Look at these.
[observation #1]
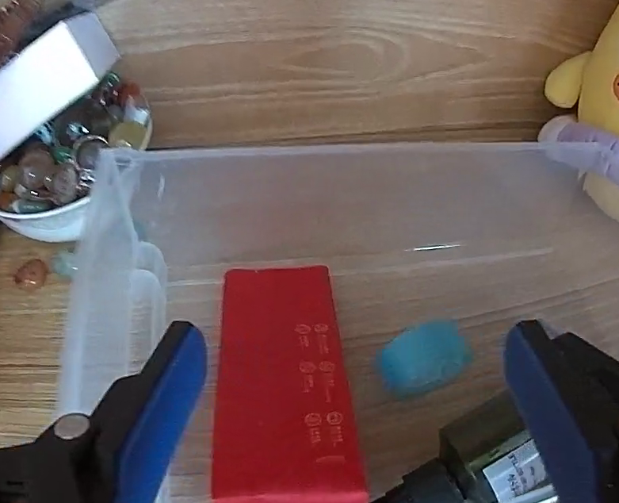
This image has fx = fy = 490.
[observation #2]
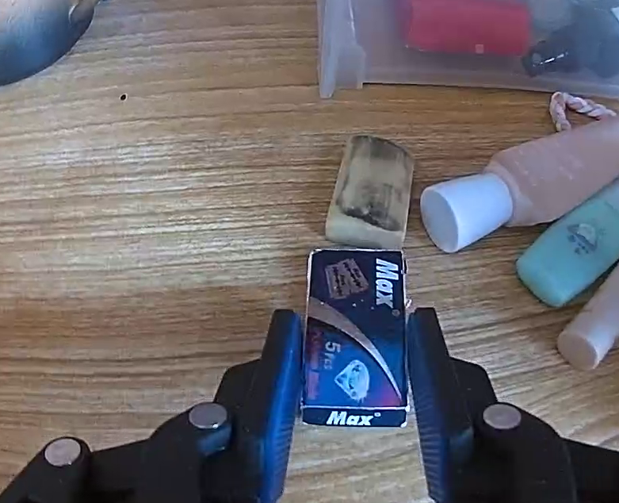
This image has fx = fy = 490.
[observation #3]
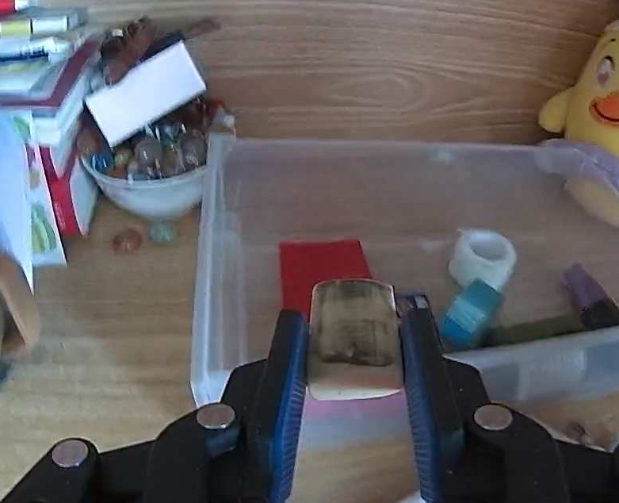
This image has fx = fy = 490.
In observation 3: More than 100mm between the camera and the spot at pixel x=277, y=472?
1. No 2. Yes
1. No

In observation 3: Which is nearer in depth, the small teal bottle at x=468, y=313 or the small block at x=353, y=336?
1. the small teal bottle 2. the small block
2. the small block

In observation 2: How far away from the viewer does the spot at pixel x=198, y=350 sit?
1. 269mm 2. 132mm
2. 132mm

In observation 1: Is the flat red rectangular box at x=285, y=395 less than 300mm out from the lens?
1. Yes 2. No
1. Yes

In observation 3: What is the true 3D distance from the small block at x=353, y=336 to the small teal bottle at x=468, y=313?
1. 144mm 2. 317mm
1. 144mm

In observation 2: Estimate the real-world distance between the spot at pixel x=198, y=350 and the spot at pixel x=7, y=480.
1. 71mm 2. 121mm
1. 71mm

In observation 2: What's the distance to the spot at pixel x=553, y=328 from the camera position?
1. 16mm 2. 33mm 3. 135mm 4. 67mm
3. 135mm

